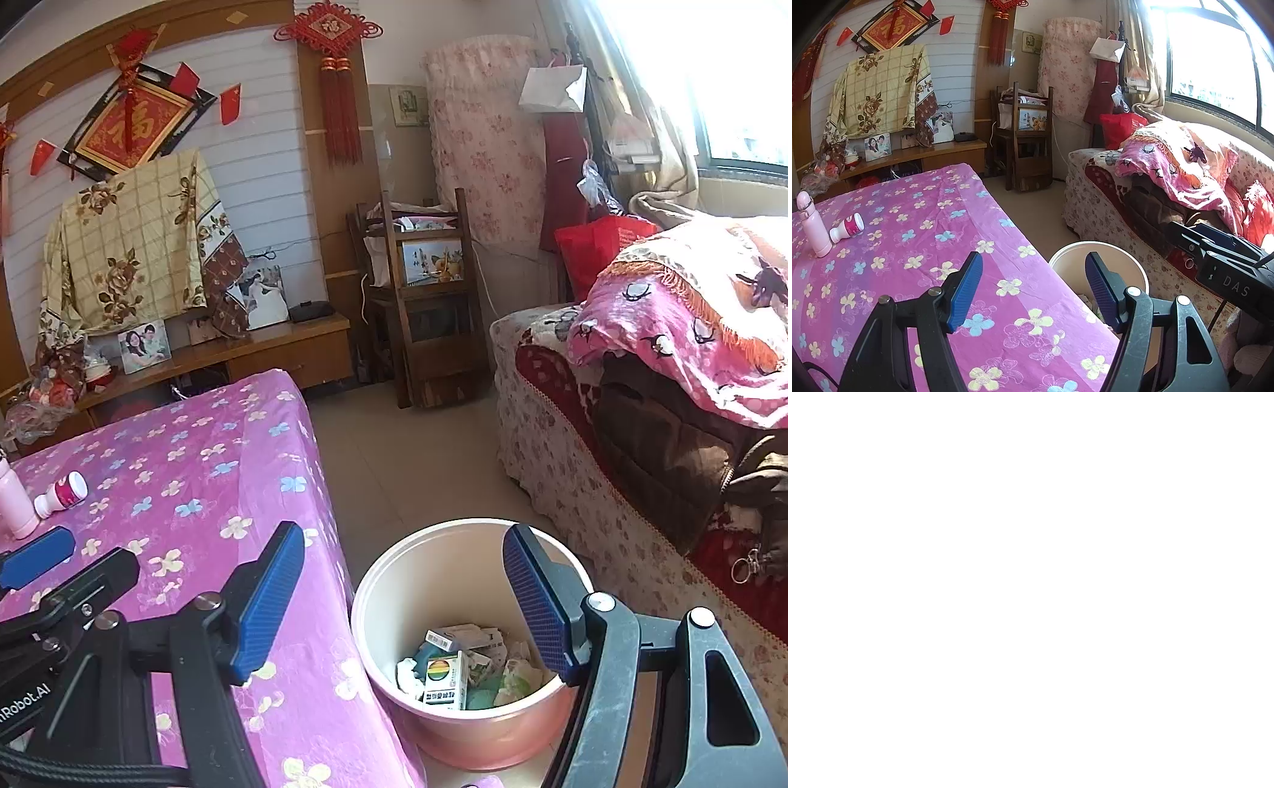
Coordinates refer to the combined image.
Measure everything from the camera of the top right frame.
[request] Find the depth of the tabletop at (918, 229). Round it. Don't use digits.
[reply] Thirty-seven centimetres
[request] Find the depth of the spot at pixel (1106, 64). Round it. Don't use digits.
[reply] One hundred seven centimetres
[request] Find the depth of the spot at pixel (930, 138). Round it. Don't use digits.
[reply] One hundred thirty-one centimetres
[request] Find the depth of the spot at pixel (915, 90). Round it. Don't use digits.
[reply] Ninety-nine centimetres
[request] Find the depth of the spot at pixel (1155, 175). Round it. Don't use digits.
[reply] Fifty-four centimetres
